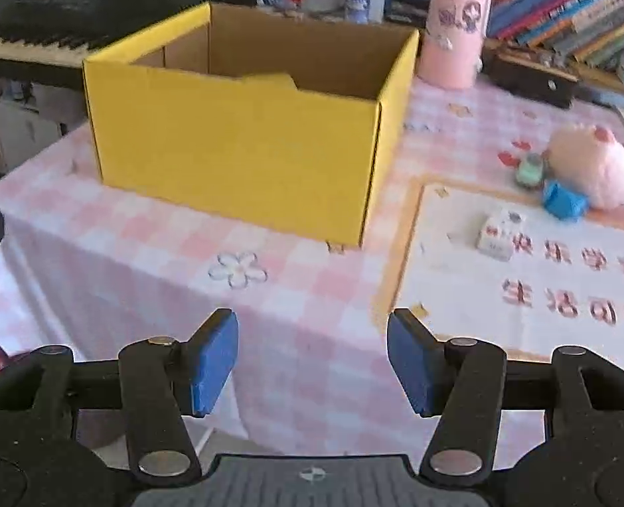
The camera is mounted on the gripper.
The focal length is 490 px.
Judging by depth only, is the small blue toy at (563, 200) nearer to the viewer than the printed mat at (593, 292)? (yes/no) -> No
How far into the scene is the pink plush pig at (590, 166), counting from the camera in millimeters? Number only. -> 397
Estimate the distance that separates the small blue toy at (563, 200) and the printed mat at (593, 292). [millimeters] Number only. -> 101
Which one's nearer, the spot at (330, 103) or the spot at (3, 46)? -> spot at (330, 103)
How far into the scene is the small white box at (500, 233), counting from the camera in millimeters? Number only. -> 372
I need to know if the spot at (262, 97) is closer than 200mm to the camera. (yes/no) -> No
